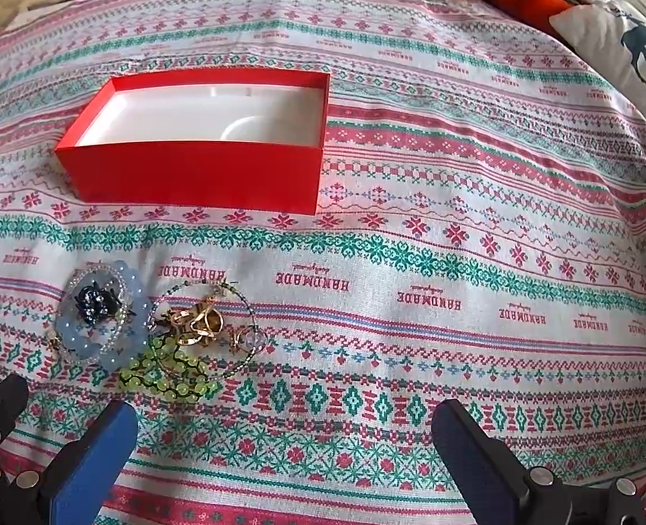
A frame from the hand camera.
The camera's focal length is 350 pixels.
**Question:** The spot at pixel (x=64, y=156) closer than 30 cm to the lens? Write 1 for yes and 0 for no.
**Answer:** 1

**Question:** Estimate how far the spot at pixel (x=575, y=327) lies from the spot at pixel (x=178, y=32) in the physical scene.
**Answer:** It's about 52.2 cm.

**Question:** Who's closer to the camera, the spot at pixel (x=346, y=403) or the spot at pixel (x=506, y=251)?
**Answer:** The spot at pixel (x=346, y=403) is in front.

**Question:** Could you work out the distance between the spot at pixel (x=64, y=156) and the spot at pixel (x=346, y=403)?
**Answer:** Looks like 23.8 cm.

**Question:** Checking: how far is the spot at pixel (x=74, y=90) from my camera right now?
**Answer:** Its depth is about 27.7 cm.

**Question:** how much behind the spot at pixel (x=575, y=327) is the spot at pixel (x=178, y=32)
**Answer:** Estimated 14.9 cm.

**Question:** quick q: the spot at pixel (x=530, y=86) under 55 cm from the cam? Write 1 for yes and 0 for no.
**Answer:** 1

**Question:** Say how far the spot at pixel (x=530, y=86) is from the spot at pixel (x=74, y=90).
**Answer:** The distance is about 53.9 cm.

